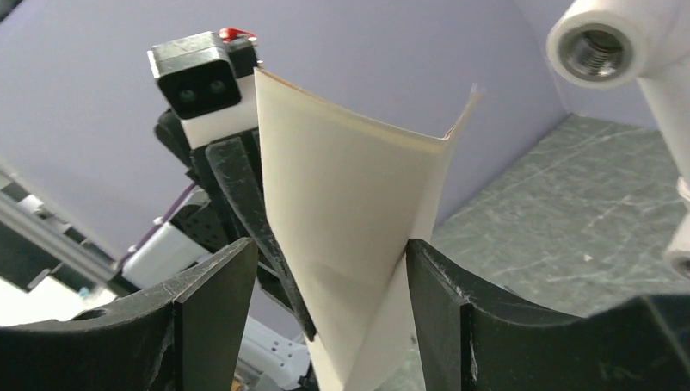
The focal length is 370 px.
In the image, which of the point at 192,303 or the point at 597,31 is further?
the point at 597,31

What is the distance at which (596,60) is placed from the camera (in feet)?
0.51

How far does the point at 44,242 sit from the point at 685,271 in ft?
3.14

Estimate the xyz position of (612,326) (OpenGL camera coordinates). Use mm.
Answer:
(29, -14, -39)

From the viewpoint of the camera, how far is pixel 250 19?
71.1cm

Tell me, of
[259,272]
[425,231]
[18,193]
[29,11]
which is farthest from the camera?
[18,193]

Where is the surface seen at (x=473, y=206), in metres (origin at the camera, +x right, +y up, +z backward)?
(0.298, -0.025, -0.863)

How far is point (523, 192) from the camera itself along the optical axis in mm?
786

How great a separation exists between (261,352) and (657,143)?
76.2cm

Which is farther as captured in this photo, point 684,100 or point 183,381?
point 684,100

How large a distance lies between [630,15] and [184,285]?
17.9 cm

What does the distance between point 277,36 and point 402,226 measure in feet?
2.27

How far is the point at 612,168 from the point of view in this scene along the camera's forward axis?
0.67 meters

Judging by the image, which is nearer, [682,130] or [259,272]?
[682,130]

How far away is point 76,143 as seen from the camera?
756 millimetres

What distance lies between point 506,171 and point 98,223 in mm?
929

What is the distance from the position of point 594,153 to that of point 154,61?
793mm

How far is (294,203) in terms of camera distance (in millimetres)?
138

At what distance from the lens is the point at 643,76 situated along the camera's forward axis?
0.17m

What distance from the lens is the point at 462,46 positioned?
0.79 meters

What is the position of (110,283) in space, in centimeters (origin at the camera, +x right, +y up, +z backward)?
(-30.6, -11.5, -48.3)

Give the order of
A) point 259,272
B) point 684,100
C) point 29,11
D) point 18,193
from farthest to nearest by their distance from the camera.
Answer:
1. point 18,193
2. point 29,11
3. point 259,272
4. point 684,100

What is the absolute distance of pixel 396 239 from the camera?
13.8 centimetres
